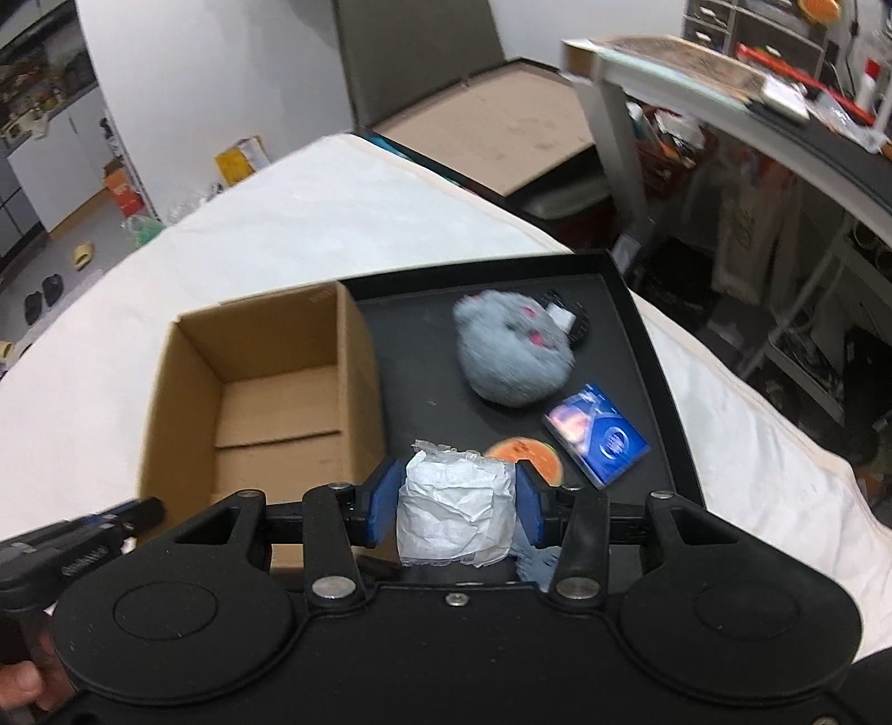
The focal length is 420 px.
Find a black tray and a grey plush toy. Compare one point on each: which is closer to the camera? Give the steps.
Black tray: at (428, 401), depth ≈ 35.3 cm
Grey plush toy: at (515, 356), depth ≈ 30.0 cm
Comparison: 30.0 < 35.3
Closer to the camera: grey plush toy
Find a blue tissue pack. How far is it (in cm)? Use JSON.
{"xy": [602, 441], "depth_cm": 30.3}
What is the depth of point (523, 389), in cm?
30.2
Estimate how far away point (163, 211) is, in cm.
121.6
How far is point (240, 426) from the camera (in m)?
0.332
